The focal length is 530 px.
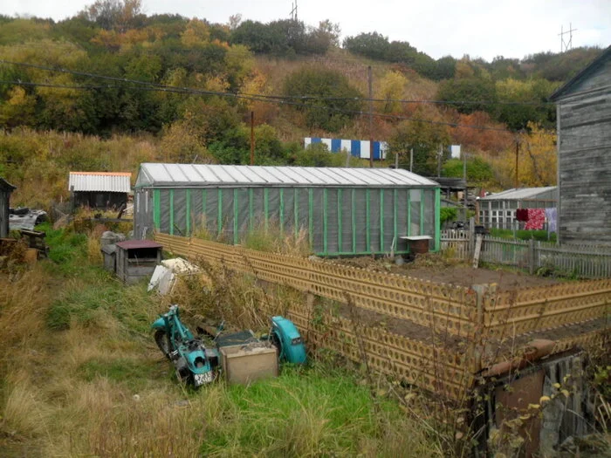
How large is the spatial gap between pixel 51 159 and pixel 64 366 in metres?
29.2

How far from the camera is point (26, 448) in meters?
3.83

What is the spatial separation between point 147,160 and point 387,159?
776 inches

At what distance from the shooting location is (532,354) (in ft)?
12.3

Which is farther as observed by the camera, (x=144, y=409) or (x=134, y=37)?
(x=134, y=37)

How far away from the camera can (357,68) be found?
7738cm

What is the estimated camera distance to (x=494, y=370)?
347 centimetres

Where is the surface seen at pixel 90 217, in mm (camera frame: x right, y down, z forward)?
(-8556, -451, 21156)

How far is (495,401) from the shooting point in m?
3.52

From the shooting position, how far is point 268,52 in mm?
74062

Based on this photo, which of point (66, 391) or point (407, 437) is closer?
point (407, 437)

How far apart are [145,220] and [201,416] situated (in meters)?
12.8

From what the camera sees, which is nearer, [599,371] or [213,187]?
[599,371]

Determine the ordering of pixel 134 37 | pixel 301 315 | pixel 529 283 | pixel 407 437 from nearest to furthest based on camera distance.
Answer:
pixel 407 437, pixel 301 315, pixel 529 283, pixel 134 37

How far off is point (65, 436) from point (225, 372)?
1460 millimetres

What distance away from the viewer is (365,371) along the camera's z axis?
451 centimetres

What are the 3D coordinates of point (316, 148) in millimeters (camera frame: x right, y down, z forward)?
(785, -5778, 38281)

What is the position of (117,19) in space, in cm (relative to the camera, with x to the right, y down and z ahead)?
(-2424, -2700, 6856)

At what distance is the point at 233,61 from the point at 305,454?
53.7m

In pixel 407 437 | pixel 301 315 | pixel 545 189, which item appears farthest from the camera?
pixel 545 189

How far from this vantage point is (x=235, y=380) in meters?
4.78

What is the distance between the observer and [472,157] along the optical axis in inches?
1896

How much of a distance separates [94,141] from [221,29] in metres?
42.5
